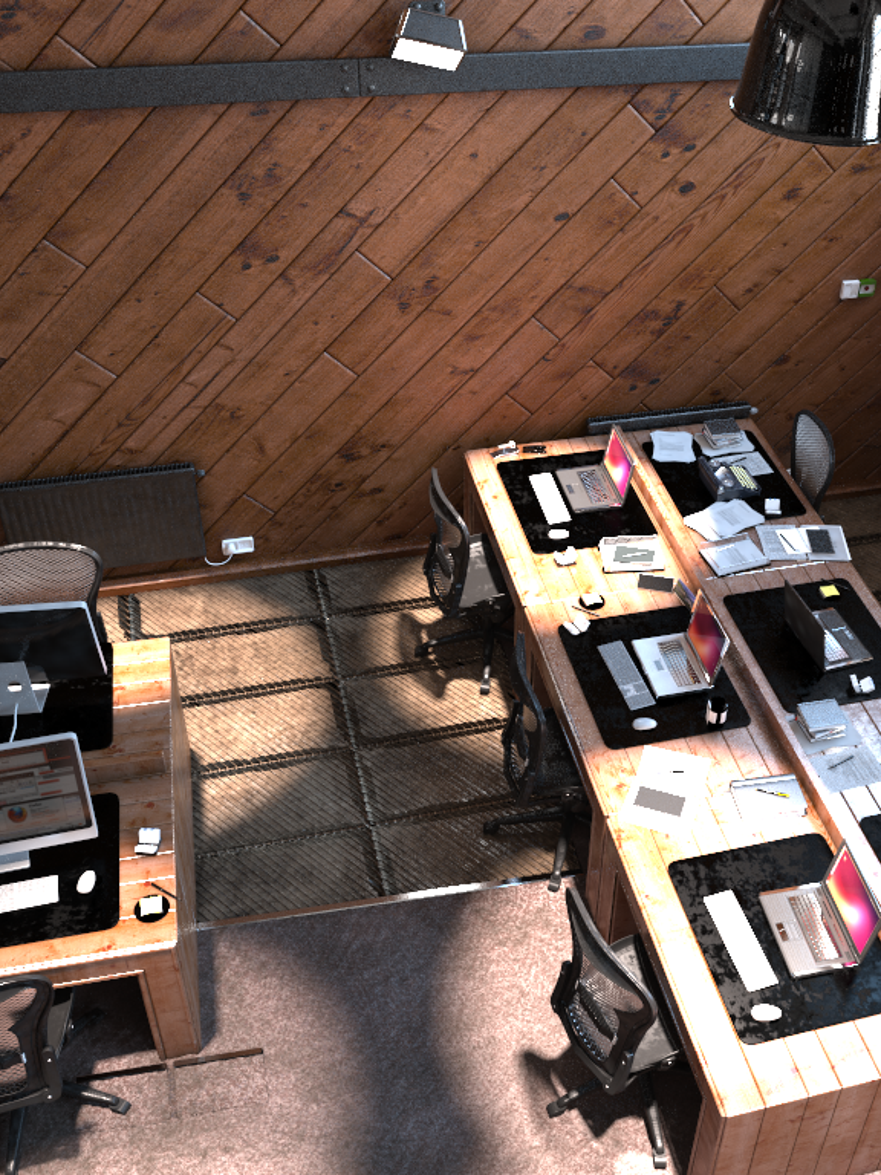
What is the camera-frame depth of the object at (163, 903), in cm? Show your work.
Edges: (157, 883), (143, 922)
True span across the line of sight: about 15.9 cm
Span in pixels = sqrt((157 - 143)^2 + (922 - 883)^2) = 41 px
Focal length: about 1360 px
Depth = focal length * true span / span in pixels = 1360 * 15.9 / 41 = 527.4 cm
